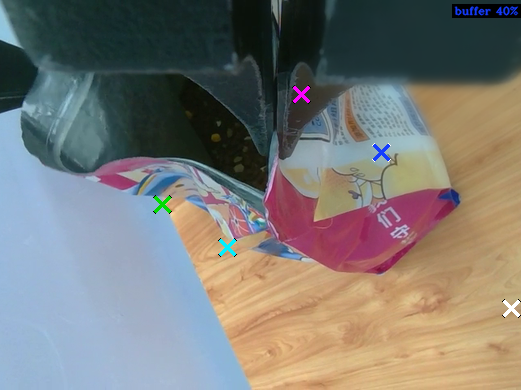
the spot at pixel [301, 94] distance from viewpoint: 8.2 cm.
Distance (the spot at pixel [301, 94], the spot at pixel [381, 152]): 18.0 cm.
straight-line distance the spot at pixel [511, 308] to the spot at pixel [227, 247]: 38.7 cm.
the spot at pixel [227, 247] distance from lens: 57.8 cm.
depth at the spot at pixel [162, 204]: 72.5 cm.
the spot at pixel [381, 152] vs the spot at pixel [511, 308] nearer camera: The spot at pixel [381, 152].
